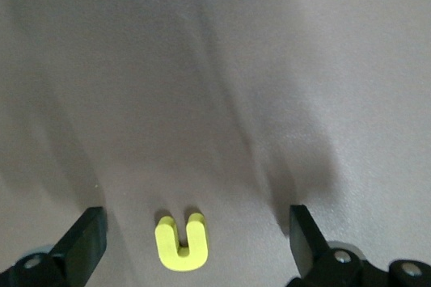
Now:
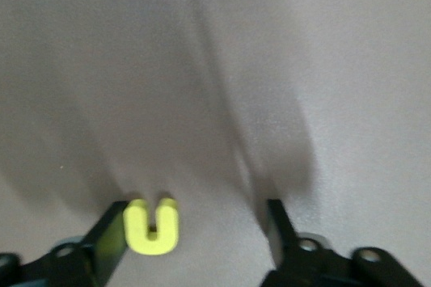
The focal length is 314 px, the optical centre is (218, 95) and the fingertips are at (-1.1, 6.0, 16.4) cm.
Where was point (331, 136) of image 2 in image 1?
[361, 147]
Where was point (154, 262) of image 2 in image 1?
[188, 278]
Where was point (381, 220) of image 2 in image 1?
[419, 232]
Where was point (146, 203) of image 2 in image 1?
[175, 219]
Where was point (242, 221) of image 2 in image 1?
[268, 232]
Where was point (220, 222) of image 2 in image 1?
[247, 233]
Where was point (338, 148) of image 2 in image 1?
[370, 159]
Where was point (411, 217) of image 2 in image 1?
out of view
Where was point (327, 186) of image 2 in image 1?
[361, 198]
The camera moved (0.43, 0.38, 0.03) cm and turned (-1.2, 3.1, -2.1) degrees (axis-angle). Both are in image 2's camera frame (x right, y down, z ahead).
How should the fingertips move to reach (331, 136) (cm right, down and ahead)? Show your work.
In image 1: (361, 147)
Lens distortion: small
Corrected for the turn = (361, 147) rotated by (1.2, -3.1, 2.1) degrees = (339, 144)
Disparity in x = 339 − 331 = 8 px, too small to triangulate
Depth by eye ≈ 14.4 cm
Right of the camera = (x − centre x) × depth / focal length = (331 − 218) × 14.4 / 314 = 5.2 cm
Down from the camera = (y − centre y) × depth / focal length = (136 − 95) × 14.4 / 314 = 1.9 cm
Offset = (right, down, depth) − fingertips = (5.2, 1.9, 14.4) − (-1.1, 6.0, 16.4) = (6.3, -4.1, -2.0) cm
Between the fingers? no
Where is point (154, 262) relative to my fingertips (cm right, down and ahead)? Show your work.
In image 1: (188, 278)
Lens distortion: small, but the parallax is too slight for a reliable depth
Depth by eye ≈ 15.1 cm
Right of the camera = (x − centre x) × depth / focal length = (154 − 218) × 15.1 / 314 = -3.1 cm
Down from the camera = (y − centre y) × depth / focal length = (262 − 95) × 15.1 / 314 = 8.0 cm
Offset = (right, down, depth) − fingertips = (-3.1, 8.0, 15.1) − (-1.1, 6.0, 16.4) = (-2.0, 2.0, -1.3) cm
Between the fingers? no
